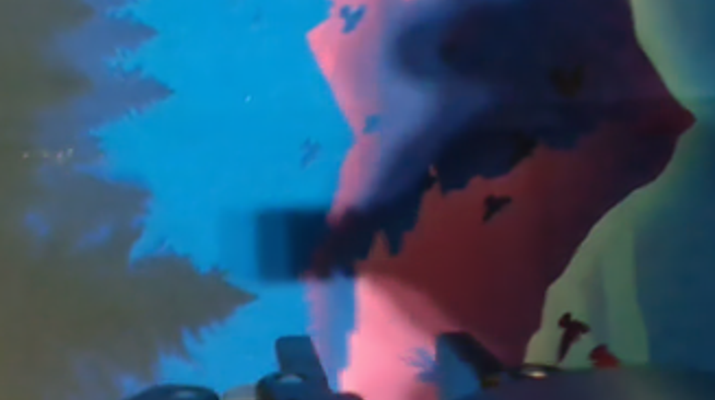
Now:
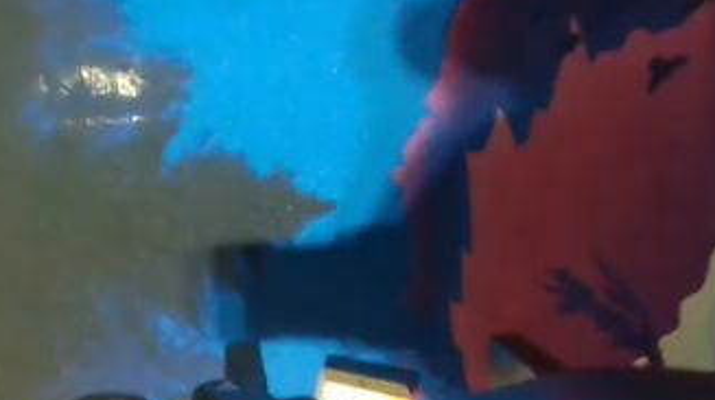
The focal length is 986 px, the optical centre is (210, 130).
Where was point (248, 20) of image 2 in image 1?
[194, 157]
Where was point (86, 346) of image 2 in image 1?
[65, 398]
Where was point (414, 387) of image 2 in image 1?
out of view
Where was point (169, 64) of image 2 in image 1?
[134, 187]
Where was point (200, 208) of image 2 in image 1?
[154, 296]
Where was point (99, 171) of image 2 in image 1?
[79, 266]
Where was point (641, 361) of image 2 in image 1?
out of view
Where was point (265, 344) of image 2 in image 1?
hidden
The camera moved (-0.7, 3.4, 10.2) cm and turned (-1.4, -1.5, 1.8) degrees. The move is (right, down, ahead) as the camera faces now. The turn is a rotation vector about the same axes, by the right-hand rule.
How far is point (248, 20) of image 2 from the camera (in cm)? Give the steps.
In image 1: (194, 157)
Lens distortion: small
Corrected for the turn = (194, 157) rotated by (1.4, 1.5, -1.8) degrees = (220, 133)
Parallax in y = 133 - 20 = 113 px
Pixels from centre = 133 - 130 = 3 px
Depth = (focal length * move down - pixels from centre * move ahead) / parallax = (986 * 3.4 - 3 * 10.2) / 113 = (3352.4 - 30.6) / 113 = 3321.8 / 113 = 29.4 cm
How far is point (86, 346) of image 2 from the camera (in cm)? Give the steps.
In image 1: (65, 398)
Lens distortion: small
Corrected for the turn = (65, 398) rotated by (1.4, 1.5, -1.8) degrees = (100, 375)
Parallax in y = 375 - 346 = 29 px
Pixels from centre = 375 - 130 = 245 px
Depth = (focal length * move down - pixels from centre * move ahead) / parallax = (986 * 3.4 - 245 * 10.2) / 29 = (3352.4 - 2499) / 29 = 853.4 / 29 = 29.4 cm
